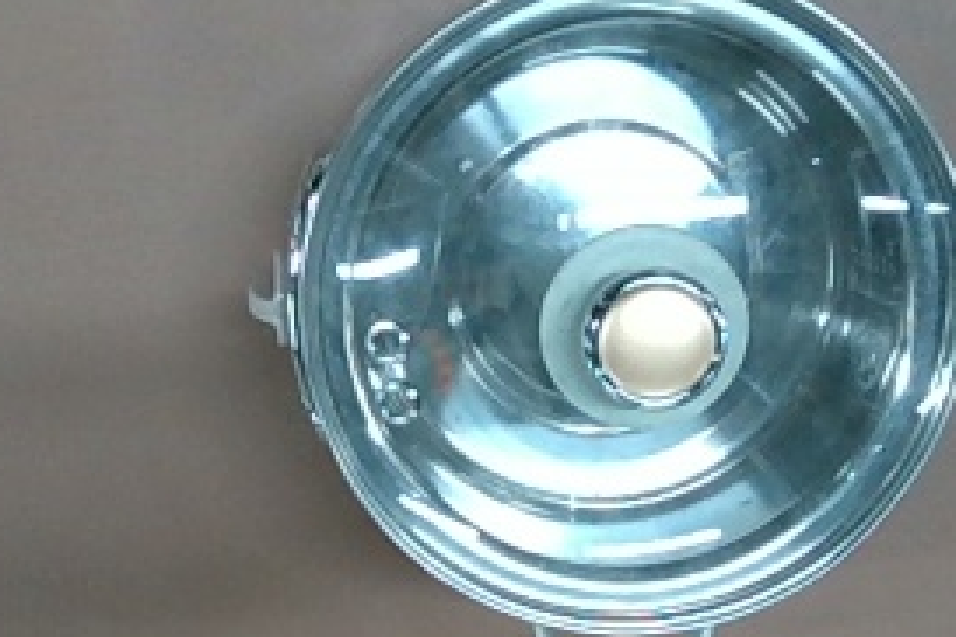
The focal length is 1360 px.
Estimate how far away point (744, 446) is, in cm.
56.6
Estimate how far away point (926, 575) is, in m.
0.641
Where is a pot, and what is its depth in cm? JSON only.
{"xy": [618, 302], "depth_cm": 43.9}
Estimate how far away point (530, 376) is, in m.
0.565
